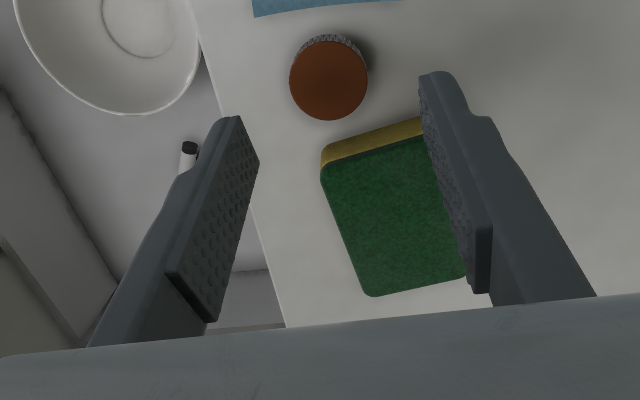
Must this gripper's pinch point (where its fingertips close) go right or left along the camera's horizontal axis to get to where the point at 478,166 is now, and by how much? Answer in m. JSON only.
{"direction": "right", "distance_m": 0.030}

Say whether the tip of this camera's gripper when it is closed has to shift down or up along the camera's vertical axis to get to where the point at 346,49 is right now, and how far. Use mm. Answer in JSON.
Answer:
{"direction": "up", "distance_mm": 35}

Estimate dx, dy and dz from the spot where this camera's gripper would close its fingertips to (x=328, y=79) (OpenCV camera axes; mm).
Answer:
(-1, -24, 35)

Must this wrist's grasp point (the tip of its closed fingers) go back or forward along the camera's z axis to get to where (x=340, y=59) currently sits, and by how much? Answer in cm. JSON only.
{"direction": "forward", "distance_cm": 3.1}

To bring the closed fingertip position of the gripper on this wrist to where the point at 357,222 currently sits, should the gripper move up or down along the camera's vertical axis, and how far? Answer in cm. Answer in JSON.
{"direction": "down", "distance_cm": 4.5}

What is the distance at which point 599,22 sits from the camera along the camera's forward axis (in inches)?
7.11

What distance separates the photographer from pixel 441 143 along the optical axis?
0.096 meters

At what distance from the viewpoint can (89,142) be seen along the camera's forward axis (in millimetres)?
445

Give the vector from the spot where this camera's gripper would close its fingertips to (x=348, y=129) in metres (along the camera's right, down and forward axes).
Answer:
(0.011, -0.007, 0.069)

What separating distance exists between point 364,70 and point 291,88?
35mm

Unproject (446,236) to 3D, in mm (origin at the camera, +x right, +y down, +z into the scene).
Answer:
(69, 20, 209)

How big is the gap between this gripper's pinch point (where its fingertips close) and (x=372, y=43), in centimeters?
6.7

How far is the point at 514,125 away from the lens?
208 millimetres

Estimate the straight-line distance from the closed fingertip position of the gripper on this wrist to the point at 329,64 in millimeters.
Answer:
43

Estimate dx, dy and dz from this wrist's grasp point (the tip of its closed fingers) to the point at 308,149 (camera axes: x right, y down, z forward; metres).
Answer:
(-0.011, 0.004, 0.076)

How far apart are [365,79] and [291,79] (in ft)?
0.113

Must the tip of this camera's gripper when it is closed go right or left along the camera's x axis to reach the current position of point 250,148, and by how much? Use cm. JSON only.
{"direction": "left", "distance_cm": 3.0}

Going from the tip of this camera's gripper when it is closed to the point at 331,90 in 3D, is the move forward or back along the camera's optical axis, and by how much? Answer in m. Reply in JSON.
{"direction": "forward", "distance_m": 0.038}

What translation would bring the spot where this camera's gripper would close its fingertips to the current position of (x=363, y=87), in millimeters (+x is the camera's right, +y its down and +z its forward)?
(16, -20, 37)

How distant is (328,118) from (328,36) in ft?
0.125
